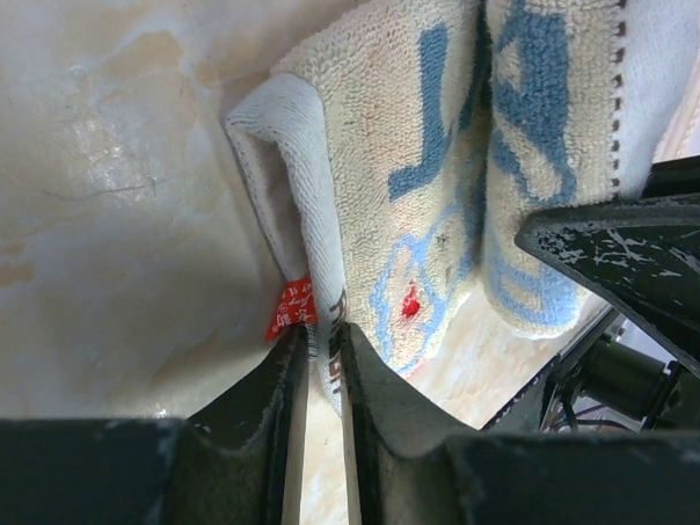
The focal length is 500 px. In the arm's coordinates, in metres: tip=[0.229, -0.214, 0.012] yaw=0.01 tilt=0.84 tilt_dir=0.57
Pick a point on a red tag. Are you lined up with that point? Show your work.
Red tag: pixel (294, 308)
Where the gripper would land, going straight down: (322, 335)
Error right in the picture ≈ -0.011 m
Error up in the picture ≈ 0.014 m
Picture right, in the arm's axes = (cos(yaw), sin(yaw)) = (cos(0.01), sin(0.01)) = (1.000, 0.010)
Picture up, in the arm's axes = (-sin(yaw), cos(yaw)) = (-0.010, 1.000)
Move = error right * picture right + error up * picture up = -0.011 * (1.000, 0.010) + 0.014 * (-0.010, 1.000) = (-0.011, 0.014) m
Goal = tip + move = (0.229, -0.214) + (-0.011, 0.014) = (0.218, -0.200) m
Distance to move = sqrt((-0.011)^2 + 0.014^2) = 0.018 m
Lined up (within 0.02 m)? 0.018 < 0.02, so yes
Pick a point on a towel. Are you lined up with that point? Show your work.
Towel: pixel (359, 129)
Where the gripper would land, going straight down: (322, 335)
Error right in the picture ≈ 0.000 m
Error up in the picture ≈ 0.062 m
Picture right, in the arm's axes = (cos(yaw), sin(yaw)) = (cos(0.01), sin(0.01)) = (1.000, 0.010)
Picture up, in the arm's axes = (-sin(yaw), cos(yaw)) = (-0.010, 1.000)
Move = error right * picture right + error up * picture up = 0.000 * (1.000, 0.010) + 0.062 * (-0.010, 1.000) = (-0.001, 0.062) m
Goal = tip + move = (0.229, -0.214) + (-0.001, 0.062) = (0.228, -0.152) m
Distance to move = sqrt((-0.001)^2 + 0.062^2) = 0.062 m
Lined up (within 0.02 m)? 0.062 >= 0.02, so no
